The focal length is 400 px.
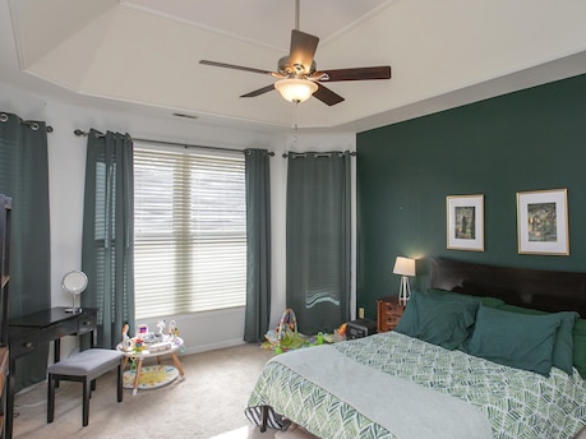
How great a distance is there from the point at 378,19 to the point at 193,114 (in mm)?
2174

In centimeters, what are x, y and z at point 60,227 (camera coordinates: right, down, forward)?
(-229, 8, 427)

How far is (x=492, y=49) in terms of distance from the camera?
308 cm

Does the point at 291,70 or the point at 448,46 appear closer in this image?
the point at 291,70

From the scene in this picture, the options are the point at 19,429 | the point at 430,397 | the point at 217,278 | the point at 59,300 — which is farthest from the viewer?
the point at 217,278

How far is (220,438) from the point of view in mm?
3053

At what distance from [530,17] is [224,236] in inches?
155

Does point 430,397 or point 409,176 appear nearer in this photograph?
point 430,397

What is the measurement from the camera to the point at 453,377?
262cm

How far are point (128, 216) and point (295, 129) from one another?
7.10 feet

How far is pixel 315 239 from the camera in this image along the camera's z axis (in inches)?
211

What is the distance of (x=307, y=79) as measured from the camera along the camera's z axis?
2.59 meters

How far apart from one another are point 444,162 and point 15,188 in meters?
4.11

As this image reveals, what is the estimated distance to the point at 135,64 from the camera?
3964 millimetres

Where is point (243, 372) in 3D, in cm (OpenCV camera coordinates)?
(-51, 161, 435)

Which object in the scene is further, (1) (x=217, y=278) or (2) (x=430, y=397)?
(1) (x=217, y=278)

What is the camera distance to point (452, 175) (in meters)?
4.13

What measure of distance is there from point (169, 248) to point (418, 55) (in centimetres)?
342

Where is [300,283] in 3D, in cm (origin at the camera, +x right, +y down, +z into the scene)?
(12, 86, 539)

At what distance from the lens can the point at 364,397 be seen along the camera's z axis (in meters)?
2.35

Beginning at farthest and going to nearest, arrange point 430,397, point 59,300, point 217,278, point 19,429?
point 217,278 > point 59,300 > point 19,429 > point 430,397

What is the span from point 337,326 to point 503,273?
2.39 m

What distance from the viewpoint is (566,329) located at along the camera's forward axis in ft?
9.16
